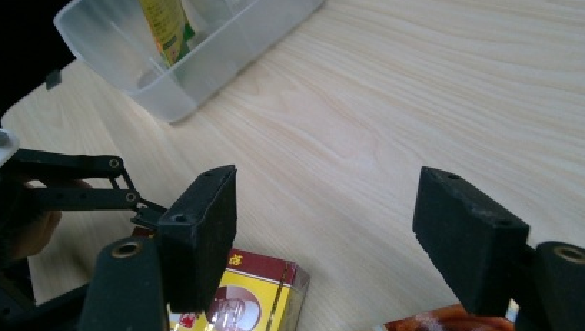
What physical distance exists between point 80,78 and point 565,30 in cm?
52.5

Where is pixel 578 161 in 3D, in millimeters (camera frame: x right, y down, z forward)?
(151, -2, 162)

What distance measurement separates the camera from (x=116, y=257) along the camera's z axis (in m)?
0.063

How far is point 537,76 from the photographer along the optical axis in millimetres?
196

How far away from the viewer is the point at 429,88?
0.220 m

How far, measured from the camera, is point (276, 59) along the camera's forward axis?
0.300 meters

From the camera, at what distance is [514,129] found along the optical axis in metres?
0.183

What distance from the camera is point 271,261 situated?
16.4 cm

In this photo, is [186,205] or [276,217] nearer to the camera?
[186,205]

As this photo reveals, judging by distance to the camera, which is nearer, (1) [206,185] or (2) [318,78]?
(1) [206,185]

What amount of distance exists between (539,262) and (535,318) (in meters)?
0.011

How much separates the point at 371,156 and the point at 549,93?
114mm

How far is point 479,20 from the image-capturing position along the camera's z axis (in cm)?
24.0

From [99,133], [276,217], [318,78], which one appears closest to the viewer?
[276,217]

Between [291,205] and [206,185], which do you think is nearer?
[206,185]

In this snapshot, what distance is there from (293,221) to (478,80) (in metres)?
0.158

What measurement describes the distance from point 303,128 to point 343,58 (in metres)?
0.079

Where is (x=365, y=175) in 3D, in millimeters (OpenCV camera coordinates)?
(47, 6, 200)

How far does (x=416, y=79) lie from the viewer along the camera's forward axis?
0.229 meters

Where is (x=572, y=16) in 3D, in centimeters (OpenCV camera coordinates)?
(19.5, -10.3, 21.2)

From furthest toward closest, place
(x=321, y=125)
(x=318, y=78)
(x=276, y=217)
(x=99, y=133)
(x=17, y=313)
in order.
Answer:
(x=99, y=133) > (x=318, y=78) > (x=321, y=125) > (x=276, y=217) > (x=17, y=313)

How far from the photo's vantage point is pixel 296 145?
0.764 feet

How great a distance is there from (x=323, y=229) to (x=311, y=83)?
13.2cm
